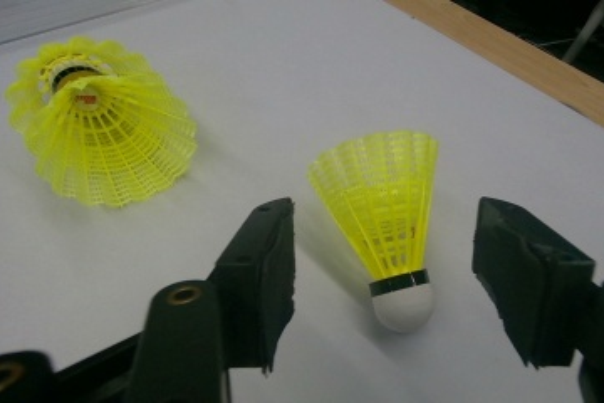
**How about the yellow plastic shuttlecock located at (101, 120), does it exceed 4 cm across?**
yes

